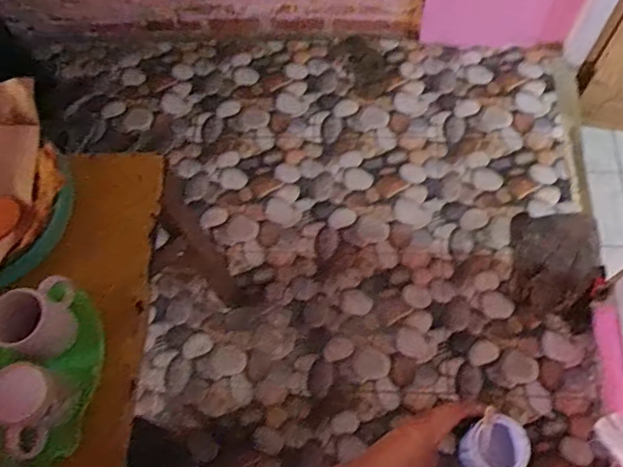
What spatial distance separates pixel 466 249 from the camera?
162.4 cm

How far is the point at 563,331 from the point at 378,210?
646 mm

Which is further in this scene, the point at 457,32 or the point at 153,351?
the point at 457,32

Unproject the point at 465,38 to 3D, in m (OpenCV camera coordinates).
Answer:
(0.552, -0.698, 1.912)

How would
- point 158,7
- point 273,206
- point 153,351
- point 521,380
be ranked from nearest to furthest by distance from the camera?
point 521,380
point 153,351
point 273,206
point 158,7

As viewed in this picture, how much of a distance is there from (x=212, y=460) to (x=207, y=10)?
1.473 metres

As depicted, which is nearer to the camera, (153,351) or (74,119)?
(153,351)

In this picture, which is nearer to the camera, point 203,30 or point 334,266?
point 334,266

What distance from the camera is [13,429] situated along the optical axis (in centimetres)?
74.6

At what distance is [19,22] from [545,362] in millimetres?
2173

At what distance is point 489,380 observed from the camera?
146.9 cm

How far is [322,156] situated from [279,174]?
6.14 inches

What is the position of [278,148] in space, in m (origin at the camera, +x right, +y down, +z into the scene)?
(-0.112, -0.289, 1.837)

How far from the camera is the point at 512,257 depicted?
5.236 ft

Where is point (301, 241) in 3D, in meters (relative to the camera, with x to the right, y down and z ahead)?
(-0.031, 0.027, 1.707)

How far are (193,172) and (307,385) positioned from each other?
2.697 feet

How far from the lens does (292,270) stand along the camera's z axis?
1.678 m

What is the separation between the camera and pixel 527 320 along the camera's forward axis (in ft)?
5.007

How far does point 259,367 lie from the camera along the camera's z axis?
5.164 feet

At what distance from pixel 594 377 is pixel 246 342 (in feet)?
3.234

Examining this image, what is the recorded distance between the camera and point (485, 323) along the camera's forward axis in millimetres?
1540

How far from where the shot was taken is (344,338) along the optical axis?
1573mm

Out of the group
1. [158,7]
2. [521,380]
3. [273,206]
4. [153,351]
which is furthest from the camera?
[158,7]
